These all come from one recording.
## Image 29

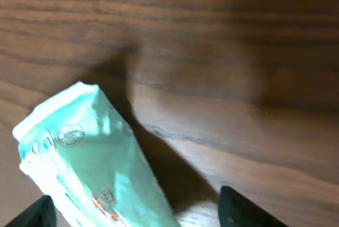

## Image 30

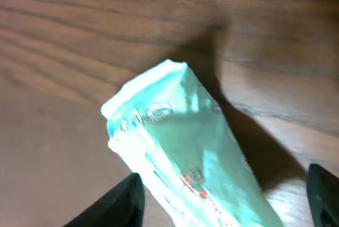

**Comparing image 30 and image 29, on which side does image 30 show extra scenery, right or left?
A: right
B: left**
B

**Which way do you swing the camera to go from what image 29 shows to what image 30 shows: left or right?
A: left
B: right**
A

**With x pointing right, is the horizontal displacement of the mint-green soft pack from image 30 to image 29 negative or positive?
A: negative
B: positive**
A

